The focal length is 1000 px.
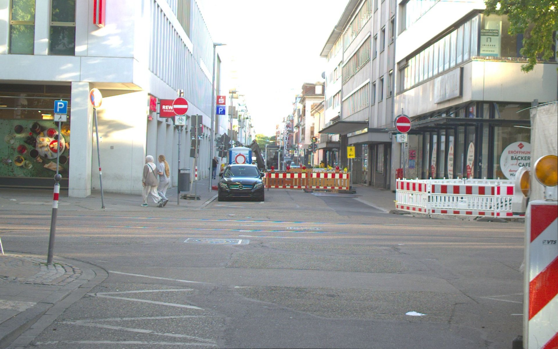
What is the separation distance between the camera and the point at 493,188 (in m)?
28.8

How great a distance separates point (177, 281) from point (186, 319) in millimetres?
2965

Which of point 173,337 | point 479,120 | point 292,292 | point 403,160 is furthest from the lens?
point 403,160

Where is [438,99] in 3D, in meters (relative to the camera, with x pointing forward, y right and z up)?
(41.44, 6.70, 2.95)

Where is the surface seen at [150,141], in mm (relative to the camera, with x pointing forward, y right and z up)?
(36437, -4613, 1079)

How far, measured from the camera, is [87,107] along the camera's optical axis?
32908mm

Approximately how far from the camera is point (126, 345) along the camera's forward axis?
8.32 metres

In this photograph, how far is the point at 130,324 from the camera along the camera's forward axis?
9.24 meters

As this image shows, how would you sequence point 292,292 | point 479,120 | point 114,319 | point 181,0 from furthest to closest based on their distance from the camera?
point 181,0 → point 479,120 → point 292,292 → point 114,319

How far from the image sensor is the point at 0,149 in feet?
120

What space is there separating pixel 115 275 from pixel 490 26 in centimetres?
2352

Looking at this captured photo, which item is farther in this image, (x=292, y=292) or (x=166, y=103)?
(x=166, y=103)

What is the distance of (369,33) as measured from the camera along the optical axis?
7445 cm

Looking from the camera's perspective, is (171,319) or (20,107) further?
(20,107)

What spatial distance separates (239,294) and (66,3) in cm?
2412

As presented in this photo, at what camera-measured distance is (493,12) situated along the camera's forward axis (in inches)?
1182

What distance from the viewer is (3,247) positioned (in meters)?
16.5

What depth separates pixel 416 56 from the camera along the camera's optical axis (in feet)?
158

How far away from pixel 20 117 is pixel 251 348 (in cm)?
3312

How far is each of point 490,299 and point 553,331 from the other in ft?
18.5

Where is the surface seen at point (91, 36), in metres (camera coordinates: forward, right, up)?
(32.89, -6.13, 4.39)

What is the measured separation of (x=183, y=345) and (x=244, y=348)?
1.69ft
